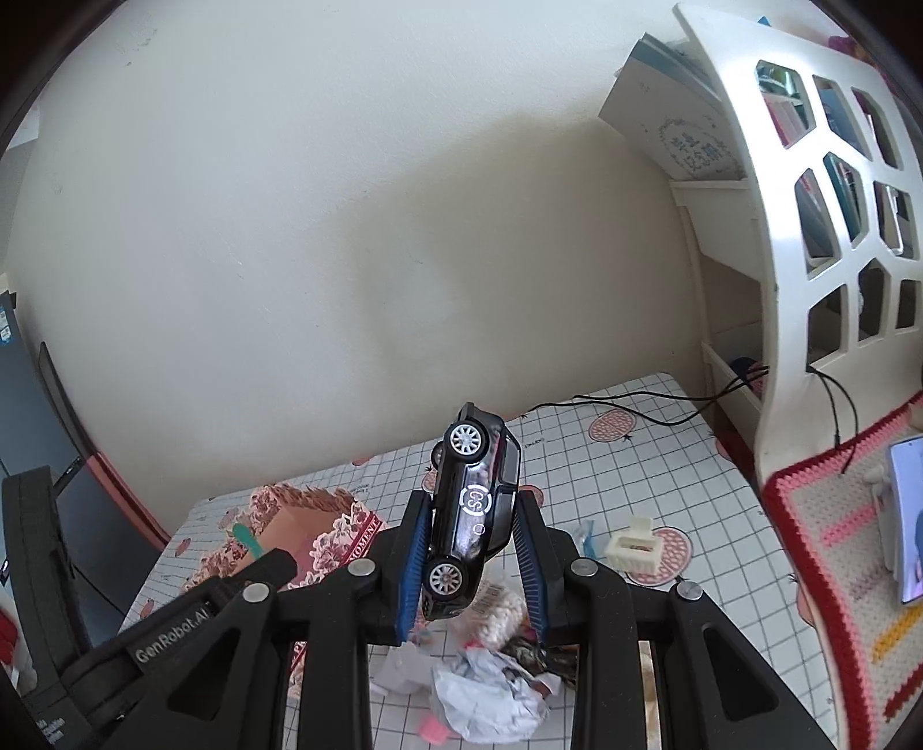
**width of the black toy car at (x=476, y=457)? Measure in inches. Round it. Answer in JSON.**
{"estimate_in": 1}

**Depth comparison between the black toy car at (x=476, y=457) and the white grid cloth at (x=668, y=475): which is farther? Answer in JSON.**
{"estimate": "white grid cloth"}

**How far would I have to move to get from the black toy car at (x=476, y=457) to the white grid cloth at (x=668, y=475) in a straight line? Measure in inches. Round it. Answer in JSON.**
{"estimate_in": 13}

